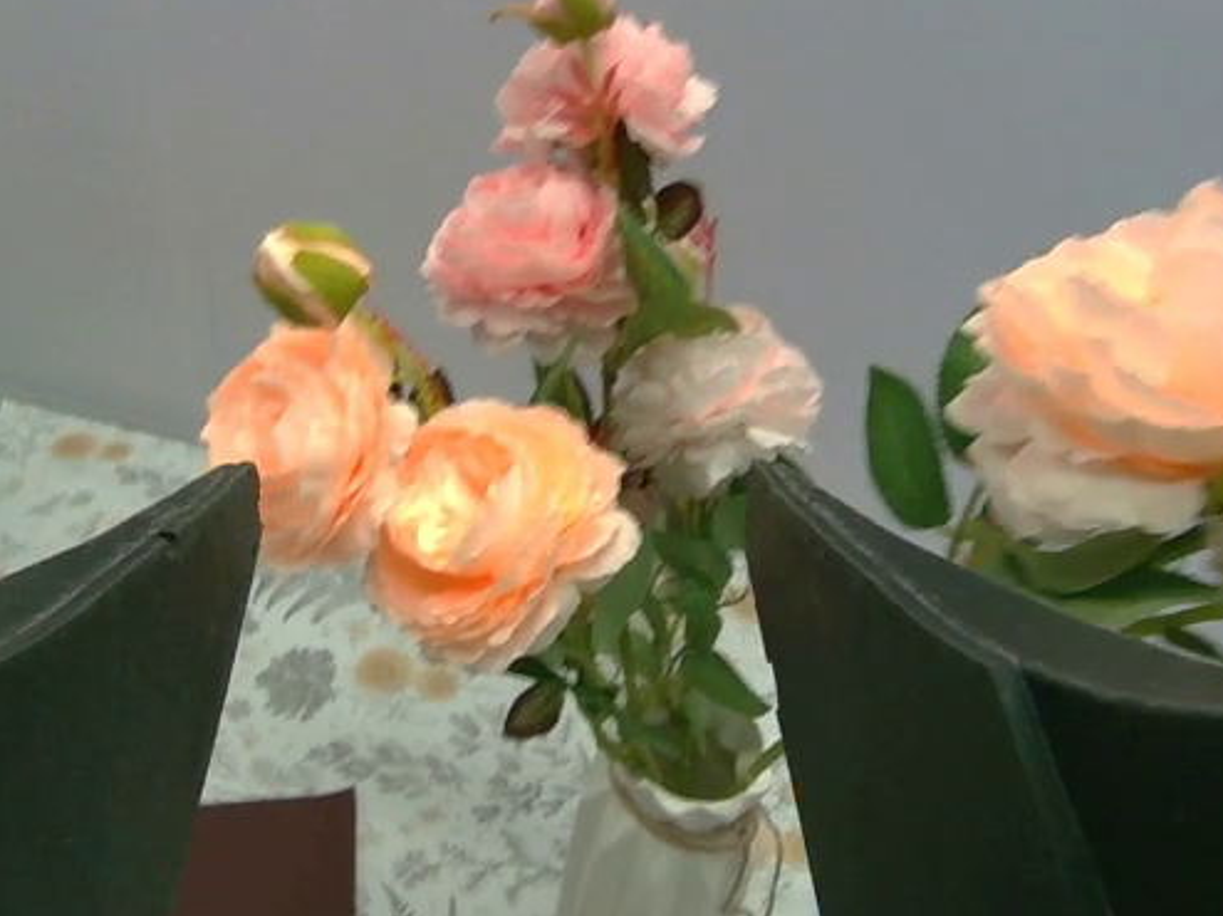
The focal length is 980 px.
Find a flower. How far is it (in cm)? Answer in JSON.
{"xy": [503, 526], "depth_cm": 25.3}
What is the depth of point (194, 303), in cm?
84.2
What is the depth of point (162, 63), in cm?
72.9
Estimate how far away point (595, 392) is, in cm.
33.8
